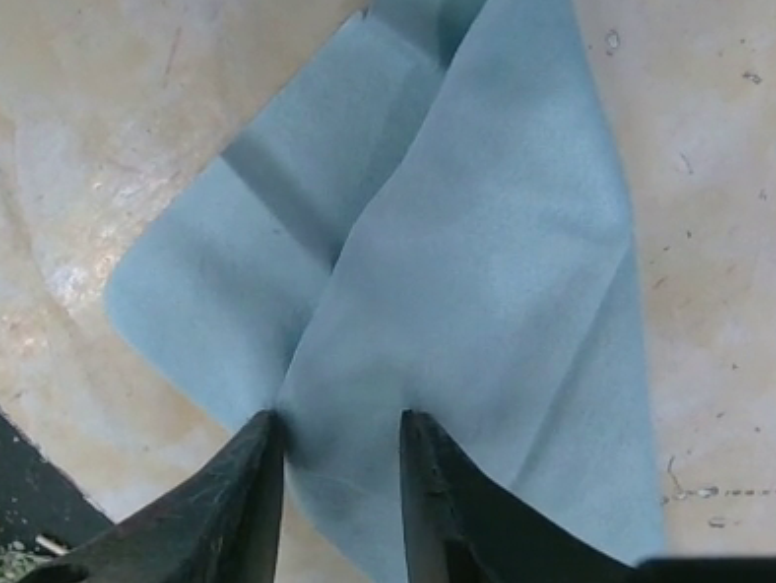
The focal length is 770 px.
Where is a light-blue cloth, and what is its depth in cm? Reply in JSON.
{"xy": [410, 235], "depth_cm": 14.3}
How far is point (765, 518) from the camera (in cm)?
16.6
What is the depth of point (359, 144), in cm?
14.1
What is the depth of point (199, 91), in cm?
13.7
